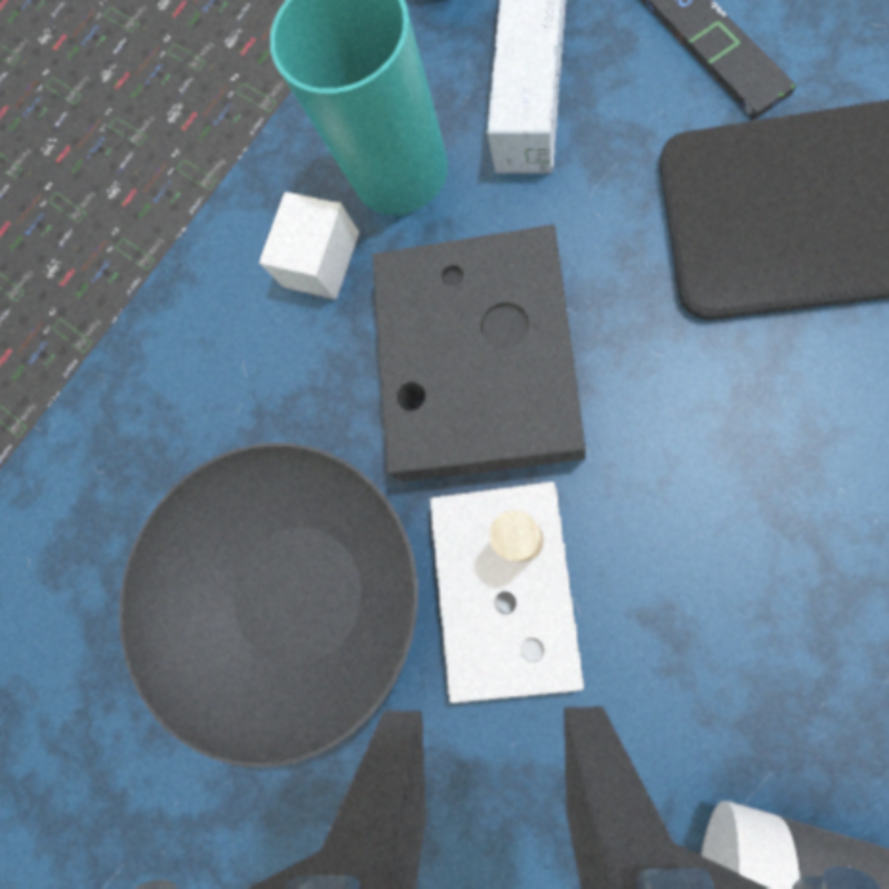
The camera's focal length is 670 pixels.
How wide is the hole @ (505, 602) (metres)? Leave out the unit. 0.008
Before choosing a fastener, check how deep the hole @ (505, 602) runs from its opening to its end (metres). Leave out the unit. 0.014
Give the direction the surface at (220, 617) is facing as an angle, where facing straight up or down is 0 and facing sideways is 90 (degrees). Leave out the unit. 31
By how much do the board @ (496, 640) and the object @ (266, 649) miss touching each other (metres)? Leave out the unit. 0.009
